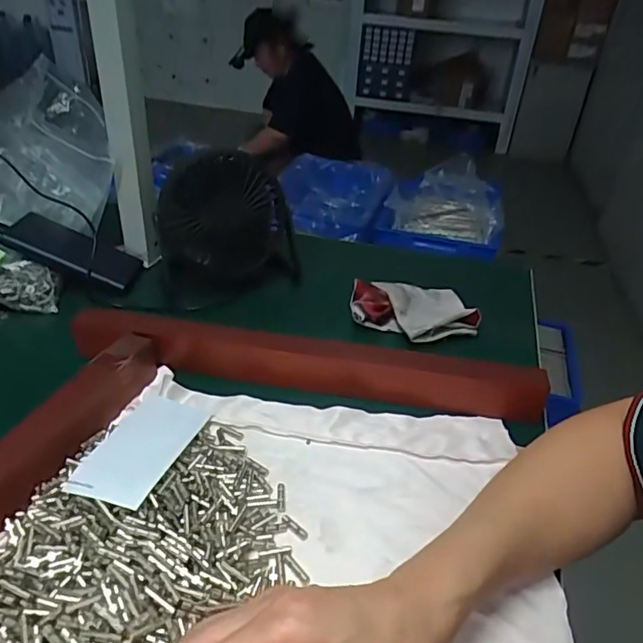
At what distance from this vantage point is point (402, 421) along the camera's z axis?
0.427 meters

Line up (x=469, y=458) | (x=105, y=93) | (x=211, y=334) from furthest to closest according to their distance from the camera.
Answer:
(x=105, y=93), (x=211, y=334), (x=469, y=458)

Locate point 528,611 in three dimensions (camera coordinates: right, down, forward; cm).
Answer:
(11.8, 16.5, 30.5)

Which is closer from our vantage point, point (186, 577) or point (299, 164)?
point (186, 577)

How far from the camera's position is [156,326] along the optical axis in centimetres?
46.1

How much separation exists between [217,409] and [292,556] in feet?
0.466

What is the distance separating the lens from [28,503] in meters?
0.343

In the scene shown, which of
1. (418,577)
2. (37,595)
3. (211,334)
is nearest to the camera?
(418,577)

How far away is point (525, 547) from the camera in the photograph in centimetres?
29.1

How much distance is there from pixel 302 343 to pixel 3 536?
0.795 feet

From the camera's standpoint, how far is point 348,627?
0.730 feet

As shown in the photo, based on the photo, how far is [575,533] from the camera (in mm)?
306

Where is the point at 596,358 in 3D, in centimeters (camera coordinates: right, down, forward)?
(83.5, 11.2, 162.4)

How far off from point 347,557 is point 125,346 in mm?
235

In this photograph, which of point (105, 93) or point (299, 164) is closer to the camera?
point (105, 93)

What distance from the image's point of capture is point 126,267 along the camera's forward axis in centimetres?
60.7

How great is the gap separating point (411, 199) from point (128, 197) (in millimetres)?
1048

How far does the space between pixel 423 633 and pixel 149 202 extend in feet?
1.581

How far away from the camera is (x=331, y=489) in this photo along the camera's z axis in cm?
37.0

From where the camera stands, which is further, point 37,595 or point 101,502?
point 101,502

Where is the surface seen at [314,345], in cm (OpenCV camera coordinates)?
(-0.6, 2.0, 44.4)

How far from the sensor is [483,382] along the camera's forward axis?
41.7 centimetres

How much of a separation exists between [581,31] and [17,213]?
2567 millimetres
